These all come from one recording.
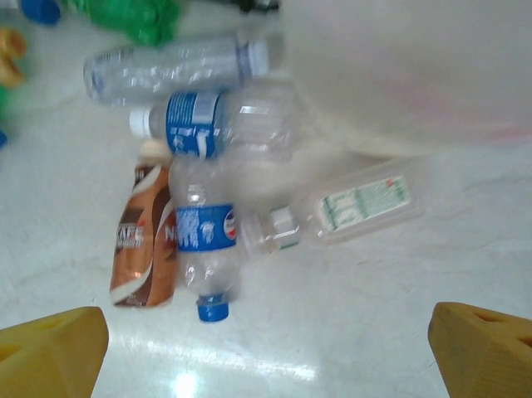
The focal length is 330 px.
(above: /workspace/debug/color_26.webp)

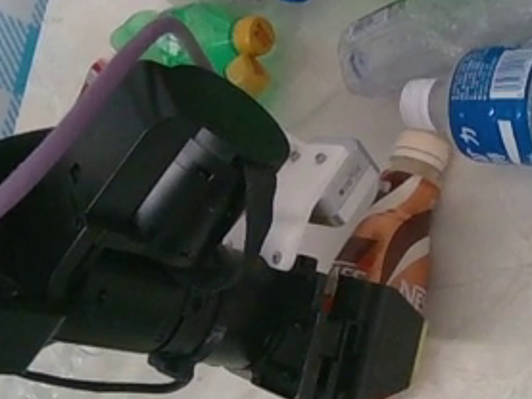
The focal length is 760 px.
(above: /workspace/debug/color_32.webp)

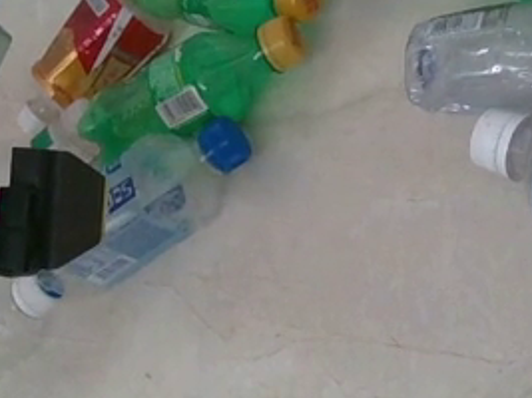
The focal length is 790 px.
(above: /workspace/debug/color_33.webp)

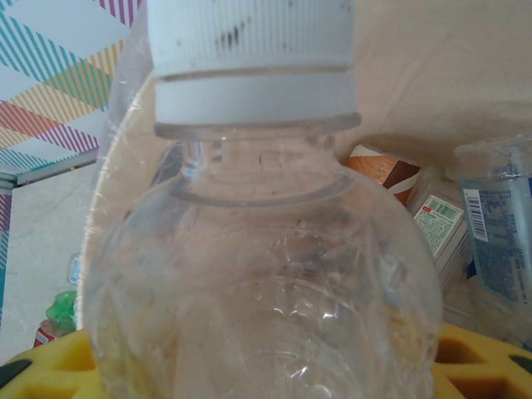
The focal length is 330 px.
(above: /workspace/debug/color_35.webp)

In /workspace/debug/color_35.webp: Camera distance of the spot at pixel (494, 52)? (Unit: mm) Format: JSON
{"result_mm": 165}
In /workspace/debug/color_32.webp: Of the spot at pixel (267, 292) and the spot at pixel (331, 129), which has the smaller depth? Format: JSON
{"result": "spot at pixel (267, 292)"}
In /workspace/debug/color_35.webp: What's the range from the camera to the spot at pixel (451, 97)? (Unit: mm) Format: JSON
{"result_mm": 213}
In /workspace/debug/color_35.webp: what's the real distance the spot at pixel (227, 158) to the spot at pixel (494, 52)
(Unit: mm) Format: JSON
{"result_mm": 169}
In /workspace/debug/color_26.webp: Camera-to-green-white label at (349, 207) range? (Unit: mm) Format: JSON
{"result_mm": 281}
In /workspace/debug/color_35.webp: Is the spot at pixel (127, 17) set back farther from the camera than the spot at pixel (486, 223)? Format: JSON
{"result": true}
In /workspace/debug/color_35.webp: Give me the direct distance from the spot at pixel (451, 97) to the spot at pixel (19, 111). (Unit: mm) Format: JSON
{"result_mm": 585}
